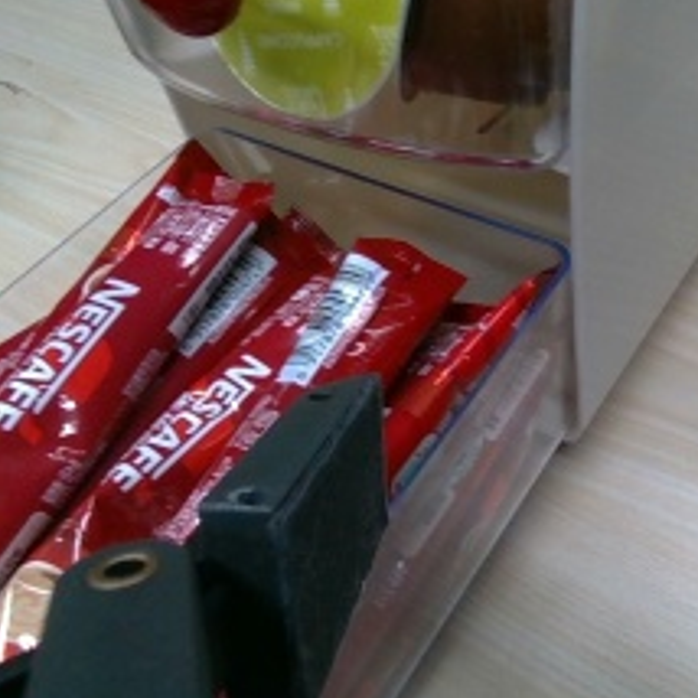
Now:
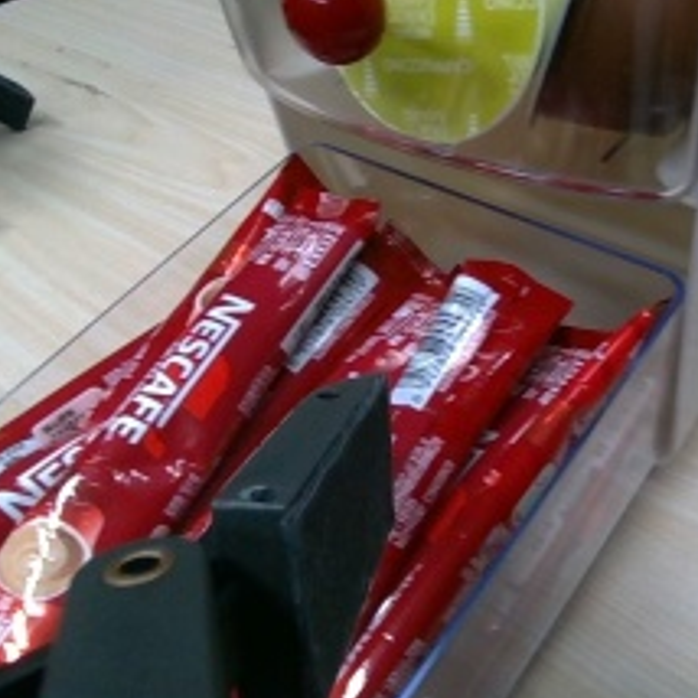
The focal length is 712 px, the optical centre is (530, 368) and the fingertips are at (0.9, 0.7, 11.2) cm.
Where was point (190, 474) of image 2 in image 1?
[71, 460]
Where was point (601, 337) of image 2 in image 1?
[489, 309]
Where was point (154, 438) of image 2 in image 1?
[30, 424]
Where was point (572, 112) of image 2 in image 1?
[443, 83]
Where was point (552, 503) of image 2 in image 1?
[445, 476]
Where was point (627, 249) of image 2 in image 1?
[514, 221]
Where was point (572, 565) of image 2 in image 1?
[475, 539]
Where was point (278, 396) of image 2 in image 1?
[170, 380]
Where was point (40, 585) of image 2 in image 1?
out of view
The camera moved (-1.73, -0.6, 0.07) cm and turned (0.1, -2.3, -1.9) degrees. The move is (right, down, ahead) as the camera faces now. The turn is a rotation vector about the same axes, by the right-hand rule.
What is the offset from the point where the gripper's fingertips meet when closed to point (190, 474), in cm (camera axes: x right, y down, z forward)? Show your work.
Same point in image 1: (71, 460)
Lens distortion: small
Without the rotation = (71, 460) rotated by (-0.1, 2.3, 1.9) degrees = (108, 445)
Disparity in x = 108 − 190 = -82 px
Pixels from centre = 108 − 530 = -422 px
Depth = (focal length × move right − pixels from centre × move ahead) ÷ disparity = (712 × (-1.73) − (-422) × 0.07) ÷ (-82) = (-1231.76 − (-29.54)) ÷ (-82) = -1202.22 ÷ (-82) = 14.7 cm
Right of the camera = (x − centre x) × depth ÷ focal length = (190 − 530) × 14.7 ÷ 712 = -7.0 cm
Down from the camera = (y − centre y) × depth ÷ focal length = (474 − 368) × 14.7 ÷ 712 = 2.2 cm
Offset = (right, down, depth) − fingertips = (-7.0, 2.2, 14.7) − (0.9, 0.7, 11.2) = (-7.9, 1.5, 3.5) cm
Between the fingers? no
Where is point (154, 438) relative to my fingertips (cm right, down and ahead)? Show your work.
Same point in image 1: (30, 424)
Lens distortion: small
Without the rotation = (30, 424) rotated by (-0.1, 2.3, 1.9) degrees = (70, 408)
Disparity in x = 70 − 154 = -84 px
Pixels from centre = 70 − 530 = -460 px
Depth = (focal length × move right − pixels from centre × move ahead) ÷ disparity = (712 × (-1.73) − (-460) × 0.07) ÷ (-84) = (-1231.76 − (-32.2)) ÷ (-84) = -1199.56 ÷ (-84) = 14.3 cm
Right of the camera = (x − centre x) × depth ÷ focal length = (154 − 530) × 14.3 ÷ 712 = -7.6 cm
Down from the camera = (y − centre y) × depth ÷ focal length = (438 − 368) × 14.3 ÷ 712 = 1.4 cm
Offset = (right, down, depth) − fingertips = (-7.6, 1.4, 14.3) − (0.9, 0.7, 11.2) = (-8.5, 0.7, 3.1) cm
Between the fingers? no
